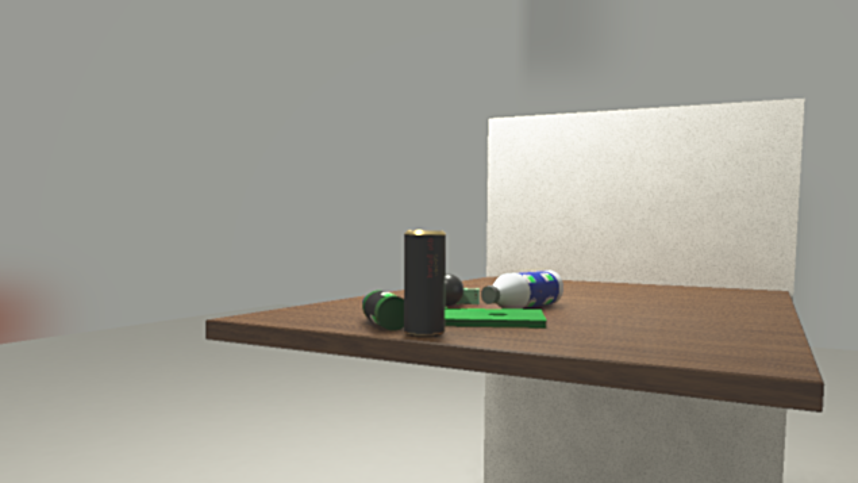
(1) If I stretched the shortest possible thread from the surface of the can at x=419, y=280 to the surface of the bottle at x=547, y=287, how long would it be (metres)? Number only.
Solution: 0.189
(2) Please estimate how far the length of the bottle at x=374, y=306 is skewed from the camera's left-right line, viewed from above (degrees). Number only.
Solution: 70
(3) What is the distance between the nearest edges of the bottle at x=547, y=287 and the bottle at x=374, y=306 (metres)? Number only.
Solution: 0.163
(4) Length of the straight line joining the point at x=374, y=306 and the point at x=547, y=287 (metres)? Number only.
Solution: 0.366
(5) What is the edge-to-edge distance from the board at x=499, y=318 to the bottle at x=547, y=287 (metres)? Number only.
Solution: 0.021
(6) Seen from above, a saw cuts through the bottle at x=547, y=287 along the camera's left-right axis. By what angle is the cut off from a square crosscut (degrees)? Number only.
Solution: 42
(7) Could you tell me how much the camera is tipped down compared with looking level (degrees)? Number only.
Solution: 1
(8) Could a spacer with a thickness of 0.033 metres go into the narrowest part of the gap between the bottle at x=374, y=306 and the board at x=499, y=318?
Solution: No.
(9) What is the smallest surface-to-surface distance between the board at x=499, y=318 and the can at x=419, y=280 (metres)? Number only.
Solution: 0.040
